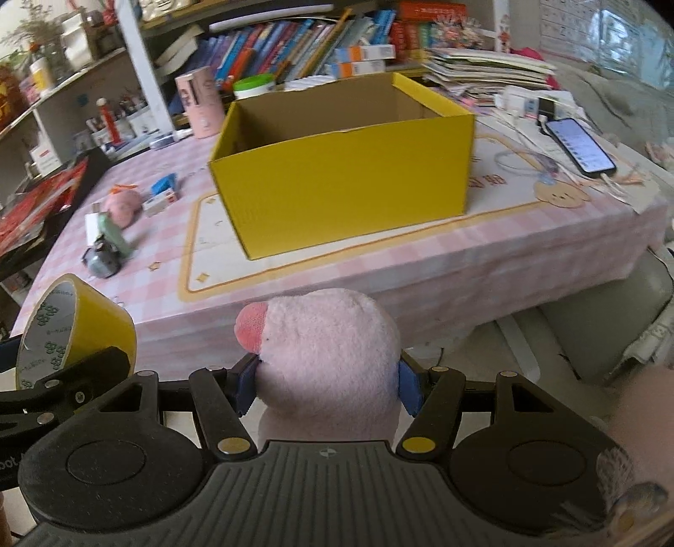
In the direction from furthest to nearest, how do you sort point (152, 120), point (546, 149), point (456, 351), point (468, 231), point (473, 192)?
point (456, 351) > point (152, 120) > point (546, 149) > point (473, 192) > point (468, 231)

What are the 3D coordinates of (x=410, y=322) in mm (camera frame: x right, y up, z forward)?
(99, -49, 356)

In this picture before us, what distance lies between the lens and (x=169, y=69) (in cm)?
58.5

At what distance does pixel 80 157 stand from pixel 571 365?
165.4 cm

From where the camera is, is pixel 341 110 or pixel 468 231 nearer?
pixel 468 231

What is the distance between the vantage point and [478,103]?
55.7cm

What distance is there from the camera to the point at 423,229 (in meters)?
0.316

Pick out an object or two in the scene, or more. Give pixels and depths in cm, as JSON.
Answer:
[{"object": "pink plush toy", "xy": [327, 358], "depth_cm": 10.9}, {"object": "lit smartphone", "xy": [579, 145], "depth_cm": 36.6}]

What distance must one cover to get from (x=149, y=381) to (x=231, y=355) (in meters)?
0.273

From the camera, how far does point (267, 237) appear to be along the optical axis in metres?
0.306

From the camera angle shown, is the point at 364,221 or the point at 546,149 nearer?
the point at 364,221

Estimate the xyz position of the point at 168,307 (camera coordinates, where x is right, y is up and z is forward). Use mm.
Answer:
(-162, -28, 298)

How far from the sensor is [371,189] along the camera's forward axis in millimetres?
282

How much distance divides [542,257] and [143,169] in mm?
760

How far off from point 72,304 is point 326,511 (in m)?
0.183

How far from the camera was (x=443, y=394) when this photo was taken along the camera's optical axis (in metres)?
0.077

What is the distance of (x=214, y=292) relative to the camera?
0.990ft

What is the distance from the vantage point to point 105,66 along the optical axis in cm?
67.2
